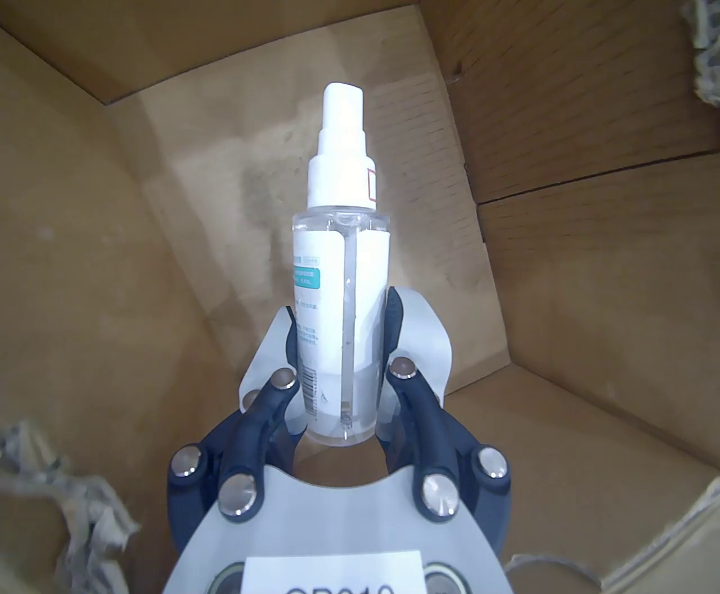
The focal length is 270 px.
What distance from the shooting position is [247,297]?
0.658 ft

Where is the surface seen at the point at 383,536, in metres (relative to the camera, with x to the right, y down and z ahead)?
(0.006, 0.047, 0.052)

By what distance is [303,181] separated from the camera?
19.0 cm

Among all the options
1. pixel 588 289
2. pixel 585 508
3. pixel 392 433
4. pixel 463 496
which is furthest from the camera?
pixel 588 289

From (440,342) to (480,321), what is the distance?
0.162 m

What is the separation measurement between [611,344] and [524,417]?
0.073 meters

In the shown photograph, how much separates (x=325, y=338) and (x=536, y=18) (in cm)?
20.3

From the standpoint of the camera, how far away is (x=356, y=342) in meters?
0.102

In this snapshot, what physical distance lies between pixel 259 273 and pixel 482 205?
180 mm

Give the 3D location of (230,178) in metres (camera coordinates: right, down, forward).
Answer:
(-0.084, -0.081, 0.183)

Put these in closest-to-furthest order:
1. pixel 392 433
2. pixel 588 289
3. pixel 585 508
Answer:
pixel 392 433 → pixel 585 508 → pixel 588 289

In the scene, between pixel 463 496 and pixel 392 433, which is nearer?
pixel 463 496

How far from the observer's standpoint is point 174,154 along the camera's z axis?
0.175m

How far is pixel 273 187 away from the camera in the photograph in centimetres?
18.8

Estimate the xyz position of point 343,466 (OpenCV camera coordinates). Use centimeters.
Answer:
(-0.8, 12.7, 20.6)

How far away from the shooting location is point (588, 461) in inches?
5.54

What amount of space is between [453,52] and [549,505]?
0.284m

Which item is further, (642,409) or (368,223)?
(642,409)

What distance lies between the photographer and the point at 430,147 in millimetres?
200

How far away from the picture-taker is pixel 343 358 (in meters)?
0.102

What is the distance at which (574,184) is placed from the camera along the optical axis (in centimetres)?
14.9

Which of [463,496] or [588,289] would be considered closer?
[463,496]

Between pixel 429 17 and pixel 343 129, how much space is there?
0.594ft
